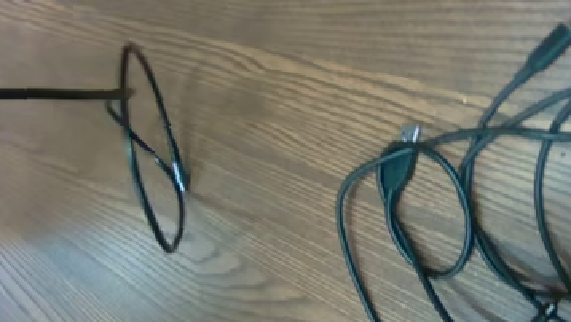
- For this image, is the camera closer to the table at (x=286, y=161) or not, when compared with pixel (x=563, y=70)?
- no
